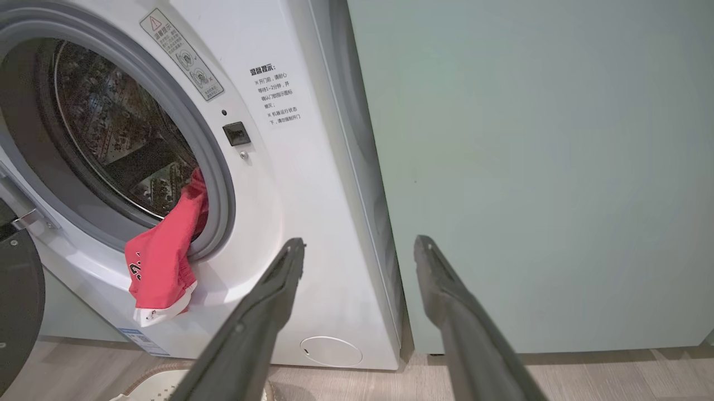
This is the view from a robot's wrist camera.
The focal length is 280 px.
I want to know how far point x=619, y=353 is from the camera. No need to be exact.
The z-distance from the camera to point x=619, y=353 is 0.45 metres.
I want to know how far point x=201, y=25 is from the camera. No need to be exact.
The z-distance from the camera to point x=201, y=25 is 0.20 metres.
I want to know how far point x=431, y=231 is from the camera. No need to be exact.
The z-distance from the camera to point x=431, y=231 is 0.29 metres.
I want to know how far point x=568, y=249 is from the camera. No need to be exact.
The z-distance from the camera to point x=568, y=249 is 0.28 metres.
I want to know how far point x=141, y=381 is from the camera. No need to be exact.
The z-distance from the camera to point x=141, y=381 is 0.45 metres.
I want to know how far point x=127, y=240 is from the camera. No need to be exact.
The z-distance from the camera to point x=127, y=240 is 0.42 metres.
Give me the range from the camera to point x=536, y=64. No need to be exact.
Point x=536, y=64 is at a depth of 0.19 metres.
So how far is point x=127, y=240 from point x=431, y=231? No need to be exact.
From point x=127, y=240 to point x=431, y=231 it is 0.46 metres.
